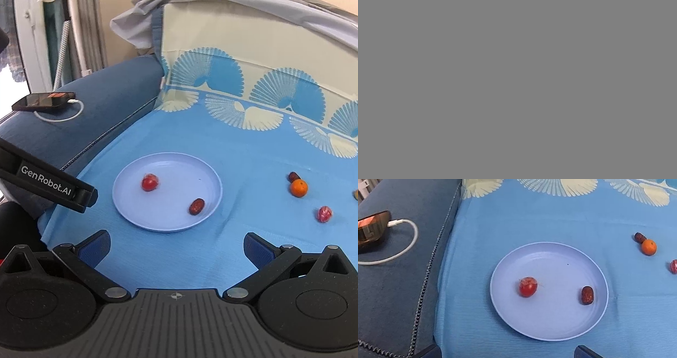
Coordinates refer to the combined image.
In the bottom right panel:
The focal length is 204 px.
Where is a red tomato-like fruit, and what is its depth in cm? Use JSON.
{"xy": [527, 287], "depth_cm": 33.7}
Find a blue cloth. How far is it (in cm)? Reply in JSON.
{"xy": [542, 224], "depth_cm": 46.0}
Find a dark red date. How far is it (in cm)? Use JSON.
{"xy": [587, 295], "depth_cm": 32.8}
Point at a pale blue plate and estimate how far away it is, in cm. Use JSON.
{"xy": [559, 333], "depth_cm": 31.1}
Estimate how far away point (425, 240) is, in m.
0.345
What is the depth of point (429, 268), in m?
0.353
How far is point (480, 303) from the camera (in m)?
0.351
